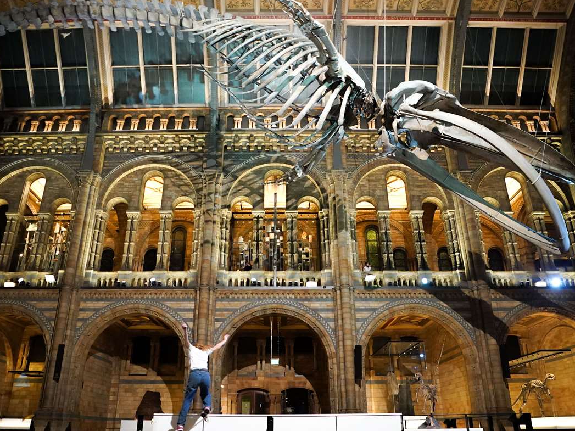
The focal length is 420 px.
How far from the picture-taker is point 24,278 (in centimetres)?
1378

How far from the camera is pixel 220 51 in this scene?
25.8 ft

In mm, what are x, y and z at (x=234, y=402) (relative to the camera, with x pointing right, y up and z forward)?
(-2058, -7211, 15614)

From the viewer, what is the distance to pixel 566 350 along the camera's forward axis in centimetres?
1363

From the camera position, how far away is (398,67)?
17.1 metres

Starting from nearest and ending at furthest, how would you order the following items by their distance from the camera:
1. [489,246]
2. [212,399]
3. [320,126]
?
[320,126], [212,399], [489,246]

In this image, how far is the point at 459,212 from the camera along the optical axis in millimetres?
14883

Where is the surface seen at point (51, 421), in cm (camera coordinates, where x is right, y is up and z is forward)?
(-670, -585, 1136)

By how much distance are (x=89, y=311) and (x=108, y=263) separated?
5.17m

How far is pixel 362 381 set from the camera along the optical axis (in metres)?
12.2

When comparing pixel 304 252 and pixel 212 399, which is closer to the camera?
pixel 212 399

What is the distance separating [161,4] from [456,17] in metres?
11.7

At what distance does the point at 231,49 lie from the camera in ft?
26.1

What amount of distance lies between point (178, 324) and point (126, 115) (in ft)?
29.0

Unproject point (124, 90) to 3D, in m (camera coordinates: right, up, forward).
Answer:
(-6.65, 5.02, 17.33)

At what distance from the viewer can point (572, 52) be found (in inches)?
641

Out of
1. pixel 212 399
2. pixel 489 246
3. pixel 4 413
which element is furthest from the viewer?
pixel 489 246

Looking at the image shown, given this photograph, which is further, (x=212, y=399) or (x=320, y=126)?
(x=212, y=399)

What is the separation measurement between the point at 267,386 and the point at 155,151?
32.7 ft

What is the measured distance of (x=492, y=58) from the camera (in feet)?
56.0

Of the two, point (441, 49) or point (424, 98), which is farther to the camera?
point (441, 49)

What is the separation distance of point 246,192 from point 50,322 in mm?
7747

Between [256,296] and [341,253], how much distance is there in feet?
10.2
